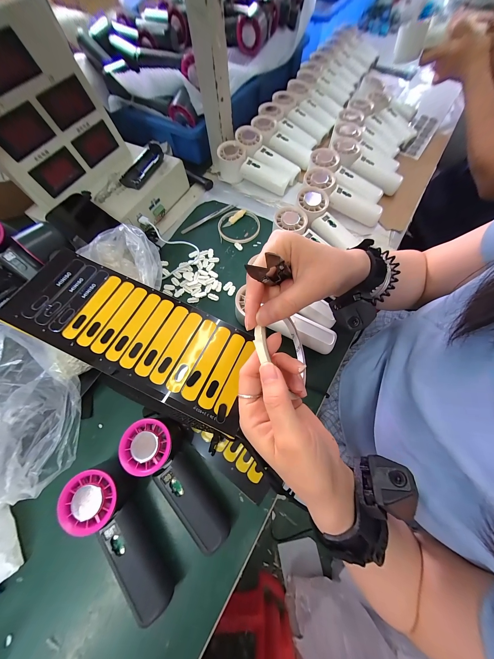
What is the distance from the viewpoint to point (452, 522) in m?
0.155

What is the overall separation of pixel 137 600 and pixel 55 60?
0.692 metres

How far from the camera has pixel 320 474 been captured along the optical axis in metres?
0.140

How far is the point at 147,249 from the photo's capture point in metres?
0.297

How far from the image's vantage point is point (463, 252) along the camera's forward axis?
264 mm

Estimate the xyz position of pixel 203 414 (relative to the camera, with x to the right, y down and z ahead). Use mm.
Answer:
(-47, 91, 226)

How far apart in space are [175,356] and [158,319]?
53 millimetres

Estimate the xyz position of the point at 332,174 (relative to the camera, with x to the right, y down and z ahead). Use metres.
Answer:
(0.164, -0.298, 0.409)

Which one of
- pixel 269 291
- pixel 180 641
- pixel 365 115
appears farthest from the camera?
pixel 365 115

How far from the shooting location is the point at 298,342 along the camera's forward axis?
0.234 m

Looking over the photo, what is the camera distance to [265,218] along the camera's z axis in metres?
0.430

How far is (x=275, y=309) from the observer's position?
0.531 feet

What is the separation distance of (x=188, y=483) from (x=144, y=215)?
441 mm

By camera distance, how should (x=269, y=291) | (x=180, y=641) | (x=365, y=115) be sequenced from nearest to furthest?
(x=269, y=291), (x=180, y=641), (x=365, y=115)

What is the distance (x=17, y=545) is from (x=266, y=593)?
0.821 m

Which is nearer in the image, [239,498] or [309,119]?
[239,498]

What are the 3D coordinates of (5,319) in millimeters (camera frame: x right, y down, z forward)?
(-279, -12, 245)

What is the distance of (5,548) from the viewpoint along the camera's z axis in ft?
0.765

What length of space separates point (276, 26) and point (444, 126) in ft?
1.623

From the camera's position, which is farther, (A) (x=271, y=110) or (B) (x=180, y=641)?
(A) (x=271, y=110)

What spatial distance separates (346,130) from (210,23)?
0.302 meters

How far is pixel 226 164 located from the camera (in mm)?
437

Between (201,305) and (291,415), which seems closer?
(291,415)
